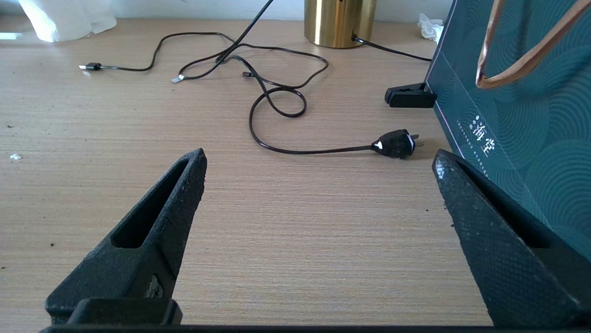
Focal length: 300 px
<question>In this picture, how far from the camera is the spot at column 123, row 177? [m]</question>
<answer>I'd estimate 0.339 metres.</answer>
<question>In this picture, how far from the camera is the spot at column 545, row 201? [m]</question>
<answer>I'd estimate 0.251 metres.</answer>
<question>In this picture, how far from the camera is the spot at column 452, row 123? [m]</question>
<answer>I'd estimate 0.402 metres.</answer>
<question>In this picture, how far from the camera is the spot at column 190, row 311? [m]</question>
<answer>I'd estimate 0.245 metres.</answer>
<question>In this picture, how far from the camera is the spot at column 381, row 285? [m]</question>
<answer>I'd estimate 0.267 metres.</answer>
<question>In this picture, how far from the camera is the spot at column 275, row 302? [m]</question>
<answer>I'd estimate 0.254 metres.</answer>
